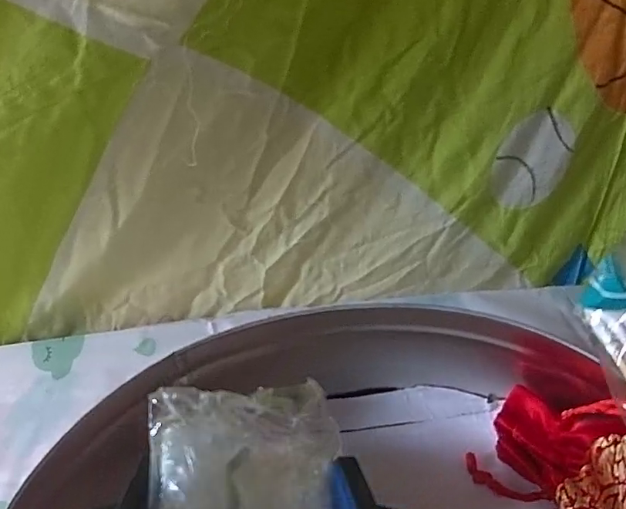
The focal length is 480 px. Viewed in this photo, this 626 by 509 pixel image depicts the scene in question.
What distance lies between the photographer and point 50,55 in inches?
7.21

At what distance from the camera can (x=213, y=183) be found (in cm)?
26.2

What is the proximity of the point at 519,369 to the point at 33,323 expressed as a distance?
30.1 cm

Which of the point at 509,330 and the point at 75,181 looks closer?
the point at 509,330

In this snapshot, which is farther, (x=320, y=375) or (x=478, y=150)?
(x=478, y=150)

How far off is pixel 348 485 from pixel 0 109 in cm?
22.4

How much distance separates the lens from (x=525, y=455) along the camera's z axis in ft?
0.562

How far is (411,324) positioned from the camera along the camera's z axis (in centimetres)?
20.4

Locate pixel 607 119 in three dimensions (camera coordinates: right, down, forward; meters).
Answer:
(0.198, -0.100, 0.265)

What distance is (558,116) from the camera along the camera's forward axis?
26.2 cm

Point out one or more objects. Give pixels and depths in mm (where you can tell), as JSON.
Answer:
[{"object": "round metal basin", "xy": [122, 399], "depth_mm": 164}, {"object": "red pouch", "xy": [608, 488], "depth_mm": 134}, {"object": "crinkly clear plastic bag", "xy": [238, 488]}]

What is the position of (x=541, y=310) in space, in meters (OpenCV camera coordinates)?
(0.161, 0.032, 0.303)

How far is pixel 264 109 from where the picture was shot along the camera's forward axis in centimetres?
24.3

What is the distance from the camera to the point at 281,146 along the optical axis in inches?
10.23

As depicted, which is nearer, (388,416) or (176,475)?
(176,475)

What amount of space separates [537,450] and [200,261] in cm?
22.0

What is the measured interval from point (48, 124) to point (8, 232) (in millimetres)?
76

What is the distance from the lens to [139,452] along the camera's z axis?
17.3cm
